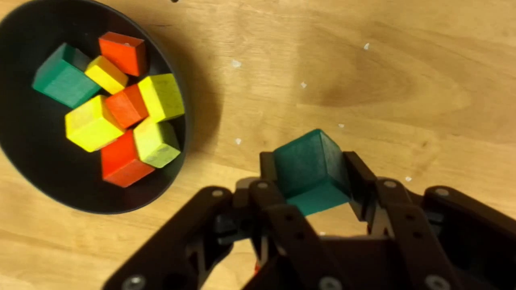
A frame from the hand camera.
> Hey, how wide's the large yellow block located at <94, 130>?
about 1.8 in
